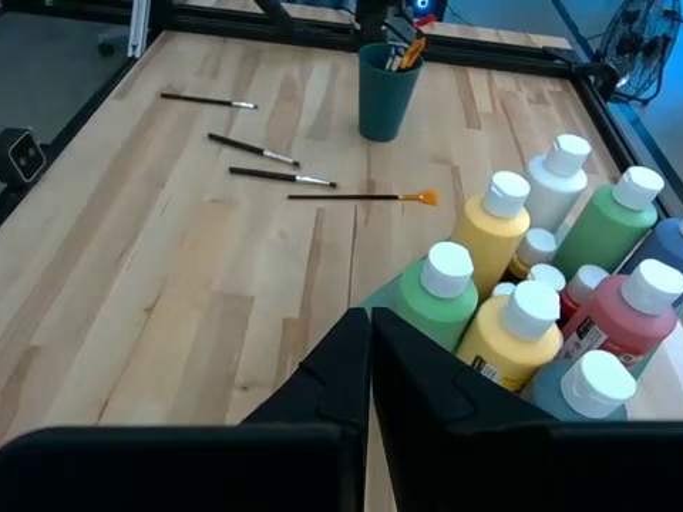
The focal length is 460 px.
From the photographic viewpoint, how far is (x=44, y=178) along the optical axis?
0.514 metres

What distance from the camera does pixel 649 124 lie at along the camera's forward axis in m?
2.477

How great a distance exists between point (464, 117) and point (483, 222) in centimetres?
41.2

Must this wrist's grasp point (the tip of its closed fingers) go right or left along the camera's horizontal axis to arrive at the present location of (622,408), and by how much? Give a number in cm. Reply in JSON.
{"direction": "right", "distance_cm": 12.8}

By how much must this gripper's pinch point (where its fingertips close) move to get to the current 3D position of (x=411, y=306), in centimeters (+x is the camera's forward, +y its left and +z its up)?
(16.8, -3.3, -1.3)

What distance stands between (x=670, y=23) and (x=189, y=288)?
124.14 inches

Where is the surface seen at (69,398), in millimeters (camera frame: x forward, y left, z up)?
(355, 212, -111)

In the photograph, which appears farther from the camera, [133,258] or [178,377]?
[133,258]

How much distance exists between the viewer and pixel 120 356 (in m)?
0.383

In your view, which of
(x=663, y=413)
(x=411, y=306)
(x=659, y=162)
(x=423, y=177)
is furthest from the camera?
(x=659, y=162)

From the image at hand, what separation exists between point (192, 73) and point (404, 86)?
1.123ft

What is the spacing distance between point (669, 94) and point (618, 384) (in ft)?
10.726

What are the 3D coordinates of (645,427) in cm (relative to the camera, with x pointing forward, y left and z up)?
(3.6, -2.4, -1.3)

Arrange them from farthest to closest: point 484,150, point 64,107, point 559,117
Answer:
point 64,107 → point 559,117 → point 484,150

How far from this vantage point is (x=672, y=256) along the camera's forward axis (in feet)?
1.097

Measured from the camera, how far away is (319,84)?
0.715m

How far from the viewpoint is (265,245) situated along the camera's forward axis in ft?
1.581

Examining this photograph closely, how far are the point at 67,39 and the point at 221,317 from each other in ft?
8.960

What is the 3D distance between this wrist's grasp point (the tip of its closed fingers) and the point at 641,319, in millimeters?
239

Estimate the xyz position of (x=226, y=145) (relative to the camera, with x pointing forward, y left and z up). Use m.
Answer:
(0.589, 0.147, 0.141)

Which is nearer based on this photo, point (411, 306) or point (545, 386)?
point (545, 386)

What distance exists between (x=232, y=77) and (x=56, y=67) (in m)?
2.071

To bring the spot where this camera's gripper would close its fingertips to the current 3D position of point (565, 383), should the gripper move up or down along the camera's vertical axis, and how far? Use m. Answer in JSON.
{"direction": "down", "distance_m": 0.048}

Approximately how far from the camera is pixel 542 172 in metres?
0.376

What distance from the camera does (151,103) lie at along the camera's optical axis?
0.637 metres

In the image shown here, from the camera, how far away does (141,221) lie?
487 mm

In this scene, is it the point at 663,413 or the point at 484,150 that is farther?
the point at 484,150
